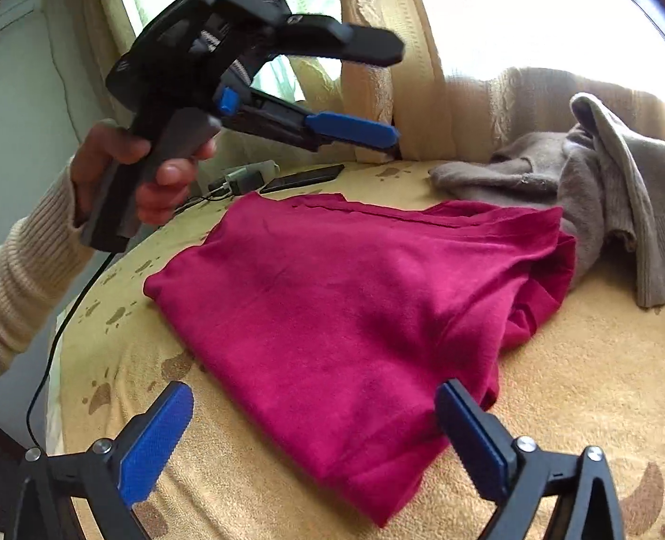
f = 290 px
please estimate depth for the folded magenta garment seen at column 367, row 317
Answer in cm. 18.1 cm from the camera.
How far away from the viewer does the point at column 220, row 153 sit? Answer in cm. 78.4 cm, roughly.
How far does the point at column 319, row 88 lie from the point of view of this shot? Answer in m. It's 0.460 m away.
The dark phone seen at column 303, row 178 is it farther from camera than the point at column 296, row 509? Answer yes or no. yes
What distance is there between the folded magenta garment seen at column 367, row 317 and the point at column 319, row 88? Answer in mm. I'd say 461 mm.
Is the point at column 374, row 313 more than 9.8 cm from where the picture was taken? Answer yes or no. yes
